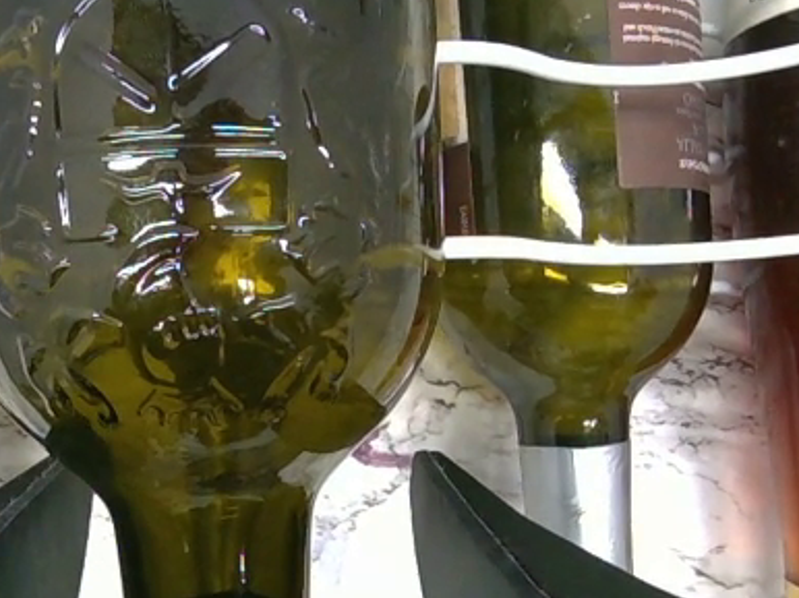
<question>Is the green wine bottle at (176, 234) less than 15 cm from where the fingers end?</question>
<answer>yep</answer>
